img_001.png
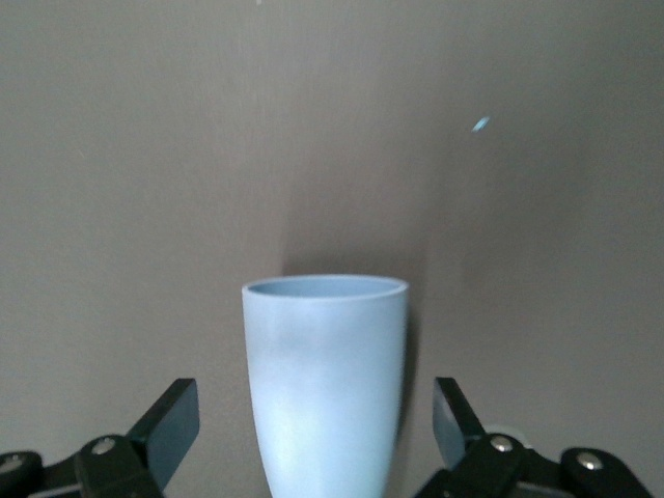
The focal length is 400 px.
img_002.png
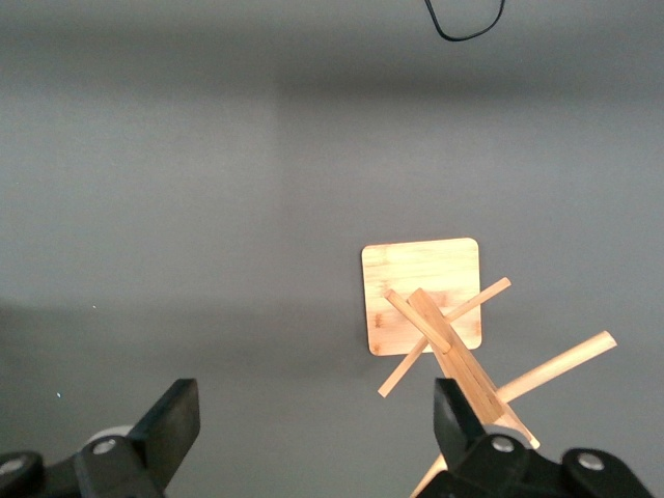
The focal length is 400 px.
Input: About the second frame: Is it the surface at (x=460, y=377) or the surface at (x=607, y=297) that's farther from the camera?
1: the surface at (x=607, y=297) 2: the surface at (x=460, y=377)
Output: 1: the surface at (x=607, y=297)
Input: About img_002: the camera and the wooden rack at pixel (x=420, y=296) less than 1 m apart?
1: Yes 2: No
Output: 1: Yes
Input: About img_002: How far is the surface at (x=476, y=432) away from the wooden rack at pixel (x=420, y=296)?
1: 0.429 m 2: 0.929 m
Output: 1: 0.429 m
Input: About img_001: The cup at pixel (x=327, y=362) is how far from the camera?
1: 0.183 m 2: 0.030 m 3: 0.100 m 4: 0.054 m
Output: 1: 0.183 m
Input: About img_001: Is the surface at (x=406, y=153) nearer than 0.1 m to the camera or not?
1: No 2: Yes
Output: 1: No
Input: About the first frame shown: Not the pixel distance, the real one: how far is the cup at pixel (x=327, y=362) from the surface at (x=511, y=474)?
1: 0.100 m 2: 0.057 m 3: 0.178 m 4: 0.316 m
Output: 1: 0.100 m
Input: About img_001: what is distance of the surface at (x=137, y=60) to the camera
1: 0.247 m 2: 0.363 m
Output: 1: 0.247 m
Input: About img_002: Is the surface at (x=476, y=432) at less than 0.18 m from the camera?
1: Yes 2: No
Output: 1: Yes
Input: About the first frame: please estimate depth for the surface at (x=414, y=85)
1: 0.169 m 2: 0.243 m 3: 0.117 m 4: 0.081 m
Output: 2: 0.243 m
